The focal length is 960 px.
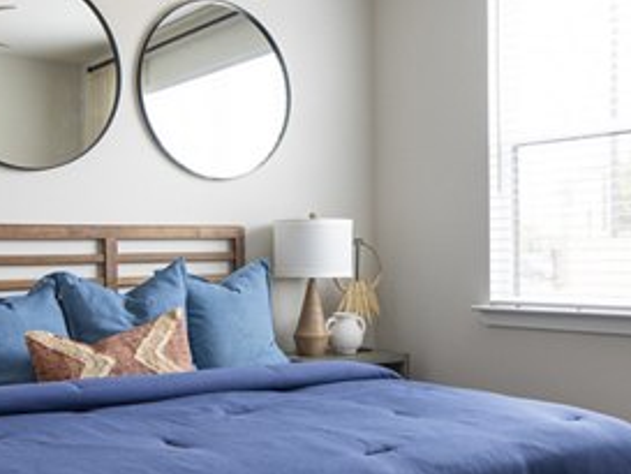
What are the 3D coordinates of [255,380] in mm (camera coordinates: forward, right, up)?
(2831, -178, -425)

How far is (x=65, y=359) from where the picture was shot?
2897 mm

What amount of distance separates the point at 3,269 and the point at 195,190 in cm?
90

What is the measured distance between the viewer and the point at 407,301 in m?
4.41

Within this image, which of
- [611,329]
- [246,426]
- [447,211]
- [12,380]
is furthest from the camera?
[447,211]

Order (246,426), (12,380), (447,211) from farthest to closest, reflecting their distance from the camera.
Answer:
(447,211)
(12,380)
(246,426)

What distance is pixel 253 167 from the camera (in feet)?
13.8

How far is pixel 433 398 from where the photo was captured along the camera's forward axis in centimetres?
266

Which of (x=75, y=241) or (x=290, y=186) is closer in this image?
(x=75, y=241)

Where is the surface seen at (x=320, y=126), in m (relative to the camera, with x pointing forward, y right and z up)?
(4.45, 0.02, 0.50)

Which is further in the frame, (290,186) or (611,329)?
(290,186)

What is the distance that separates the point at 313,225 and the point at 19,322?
1378 mm

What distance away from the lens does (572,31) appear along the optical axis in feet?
12.5

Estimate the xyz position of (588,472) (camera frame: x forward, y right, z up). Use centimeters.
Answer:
(219, 62, -53)

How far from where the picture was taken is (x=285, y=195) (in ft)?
14.2

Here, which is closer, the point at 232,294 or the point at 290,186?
the point at 232,294

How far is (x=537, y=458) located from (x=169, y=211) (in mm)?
2212

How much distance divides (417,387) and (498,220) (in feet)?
4.39

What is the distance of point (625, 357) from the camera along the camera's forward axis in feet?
11.5

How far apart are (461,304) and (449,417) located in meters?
1.77

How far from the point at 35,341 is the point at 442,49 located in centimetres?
224

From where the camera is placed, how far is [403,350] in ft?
14.5

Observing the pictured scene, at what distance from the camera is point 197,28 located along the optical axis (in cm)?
404
